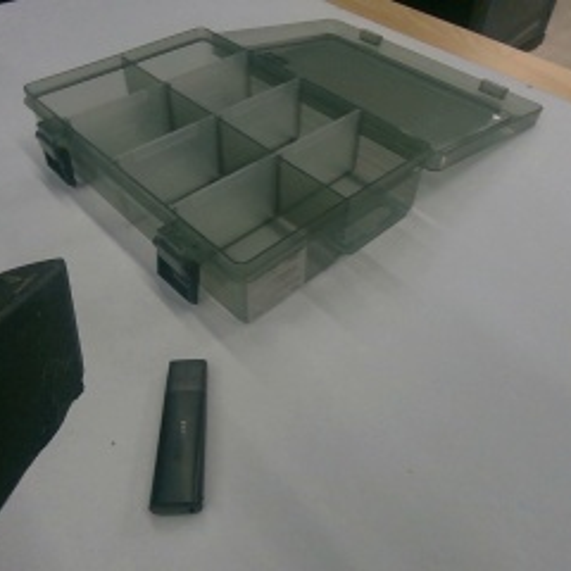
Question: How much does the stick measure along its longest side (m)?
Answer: 0.060 meters

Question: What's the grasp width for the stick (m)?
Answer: 0.017 meters

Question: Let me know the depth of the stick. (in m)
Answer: 0.193 meters

